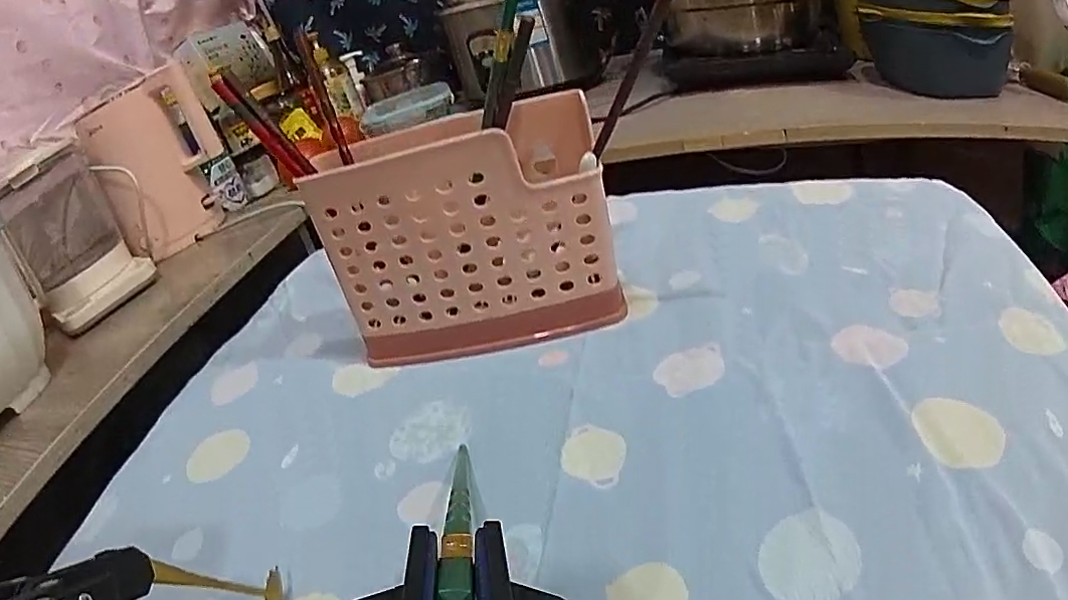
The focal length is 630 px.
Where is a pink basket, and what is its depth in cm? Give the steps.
Pixel: (463, 235)
Opposite edges: (330, 262), (606, 205)
Apparent size = sqrt((606 - 330)^2 + (262 - 205)^2) = 282 px
True size: about 18.0 cm
Depth = focal length * true size / apparent size = 630 * 18.0 / 282 = 40.2 cm
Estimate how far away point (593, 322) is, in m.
0.40
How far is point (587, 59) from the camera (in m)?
0.90
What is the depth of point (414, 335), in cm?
42.3
